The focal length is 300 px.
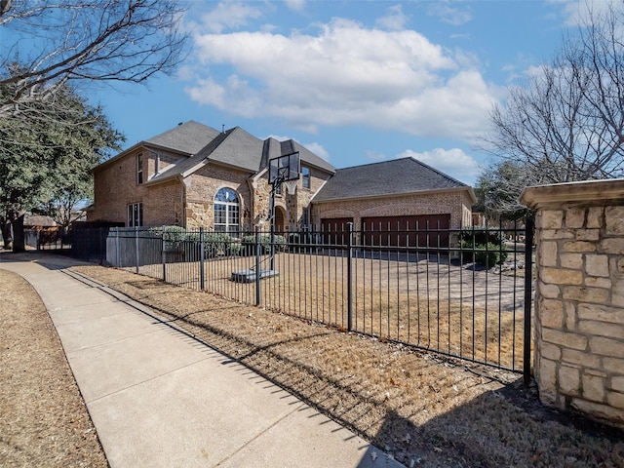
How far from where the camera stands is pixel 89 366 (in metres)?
3.77

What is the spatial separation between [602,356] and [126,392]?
14.6 ft

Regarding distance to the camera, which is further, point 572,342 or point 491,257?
point 491,257

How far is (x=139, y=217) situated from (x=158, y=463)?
1914 cm

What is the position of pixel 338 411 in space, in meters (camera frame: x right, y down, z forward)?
(0.25, 1.64, 2.78)

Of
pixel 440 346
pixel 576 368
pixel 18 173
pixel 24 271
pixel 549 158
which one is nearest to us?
pixel 576 368

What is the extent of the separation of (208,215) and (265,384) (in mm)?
13944

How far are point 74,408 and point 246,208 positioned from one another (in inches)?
603

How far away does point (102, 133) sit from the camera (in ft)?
73.9

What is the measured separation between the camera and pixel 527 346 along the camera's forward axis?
3.21 metres

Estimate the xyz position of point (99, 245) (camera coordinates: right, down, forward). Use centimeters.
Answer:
(-1057, 56, 1510)

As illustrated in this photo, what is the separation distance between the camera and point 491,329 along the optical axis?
5.16 meters

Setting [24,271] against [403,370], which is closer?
[403,370]

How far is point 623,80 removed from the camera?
22.1ft

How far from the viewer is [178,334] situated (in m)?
4.76

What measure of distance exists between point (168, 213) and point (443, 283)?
45.2 feet

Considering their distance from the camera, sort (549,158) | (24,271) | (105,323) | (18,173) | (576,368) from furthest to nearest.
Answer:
(18,173), (24,271), (549,158), (105,323), (576,368)

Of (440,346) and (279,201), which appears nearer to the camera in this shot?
(440,346)

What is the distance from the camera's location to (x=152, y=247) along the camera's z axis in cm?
1215

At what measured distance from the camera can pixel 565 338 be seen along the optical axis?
2.70m

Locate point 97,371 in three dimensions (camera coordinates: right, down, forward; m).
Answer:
(-2.57, 1.65, 3.62)

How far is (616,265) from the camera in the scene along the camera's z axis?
2.49 m

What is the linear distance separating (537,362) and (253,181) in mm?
16243
